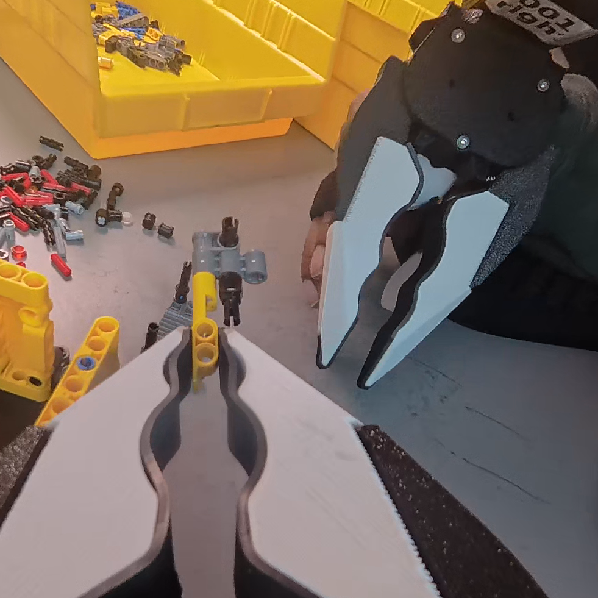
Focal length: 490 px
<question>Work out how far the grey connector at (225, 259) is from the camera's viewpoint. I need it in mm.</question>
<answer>156mm.</answer>
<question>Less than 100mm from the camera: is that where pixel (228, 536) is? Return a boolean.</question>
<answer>False</answer>
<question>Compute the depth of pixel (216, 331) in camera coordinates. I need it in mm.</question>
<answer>138mm.</answer>
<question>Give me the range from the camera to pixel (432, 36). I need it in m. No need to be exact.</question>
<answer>0.25m.</answer>
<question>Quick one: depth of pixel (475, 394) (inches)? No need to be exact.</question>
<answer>12in.</answer>
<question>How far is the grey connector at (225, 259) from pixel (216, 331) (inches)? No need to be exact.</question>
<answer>1in.</answer>
